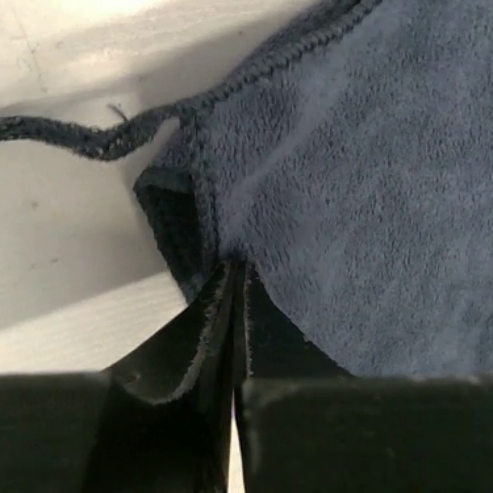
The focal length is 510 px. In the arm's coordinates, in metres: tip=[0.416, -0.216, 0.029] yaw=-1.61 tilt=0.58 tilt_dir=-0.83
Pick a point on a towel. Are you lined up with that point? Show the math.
Towel: at (363, 163)
Where the gripper would land: (234, 258)
Gap right in the picture ≈ 0.047 m
Gap up in the picture ≈ 0.020 m
Picture right, in the arm's axes = (cos(yaw), sin(yaw)) = (cos(-1.61), sin(-1.61)) = (-0.039, -0.999)
Picture up, in the arm's axes = (-sin(yaw), cos(yaw)) = (0.999, -0.039)
Move = gap right * picture right + gap up * picture up = 0.047 * (-0.039, -0.999) + 0.020 * (0.999, -0.039) = (0.018, -0.048) m
Goal = tip + move = (0.416, -0.216) + (0.018, -0.048) = (0.434, -0.264) m
Length of the move = sqrt(0.018^2 + (-0.048)^2) = 0.051 m
Lined up (within 0.02 m)? 0.051 >= 0.02, so no
